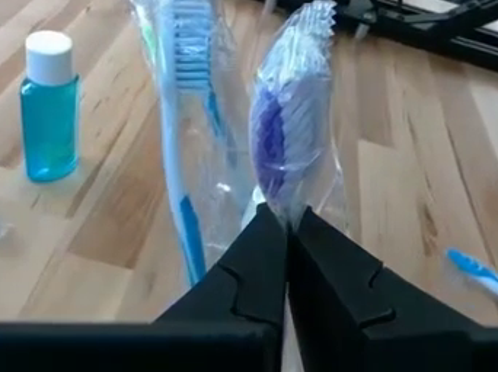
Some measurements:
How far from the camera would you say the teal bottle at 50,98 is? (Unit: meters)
0.247
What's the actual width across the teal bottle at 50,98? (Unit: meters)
0.029
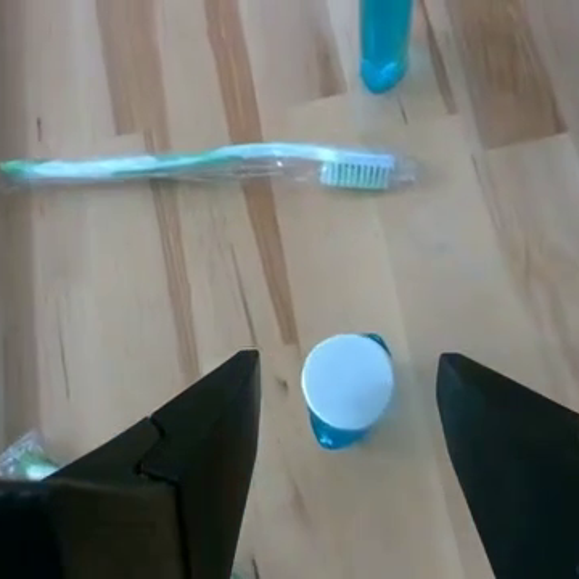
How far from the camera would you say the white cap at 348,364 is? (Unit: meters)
0.125
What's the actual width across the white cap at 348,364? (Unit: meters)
0.022
